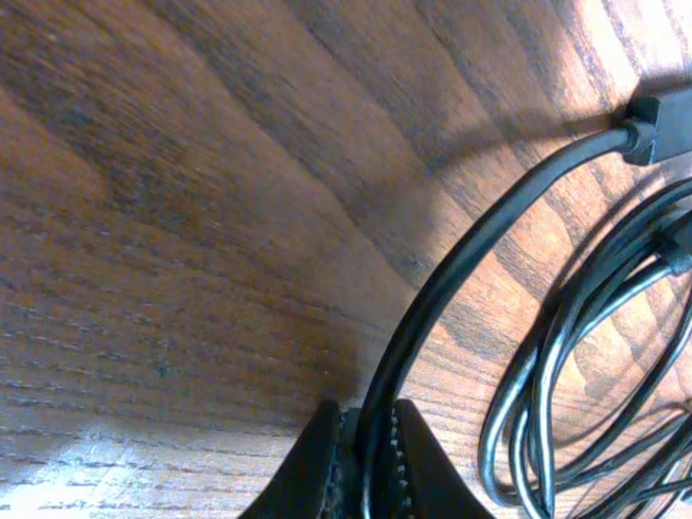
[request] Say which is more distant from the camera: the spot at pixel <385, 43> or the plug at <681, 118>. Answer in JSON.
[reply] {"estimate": "plug at <681, 118>"}
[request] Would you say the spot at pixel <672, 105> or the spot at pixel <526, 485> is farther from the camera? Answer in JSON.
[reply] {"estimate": "spot at pixel <526, 485>"}
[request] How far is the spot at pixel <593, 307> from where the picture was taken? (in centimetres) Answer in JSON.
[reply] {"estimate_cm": 12.1}
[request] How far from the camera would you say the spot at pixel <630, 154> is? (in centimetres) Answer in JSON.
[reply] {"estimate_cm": 10.3}
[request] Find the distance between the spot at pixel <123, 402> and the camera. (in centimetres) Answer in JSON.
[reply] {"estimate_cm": 7.1}
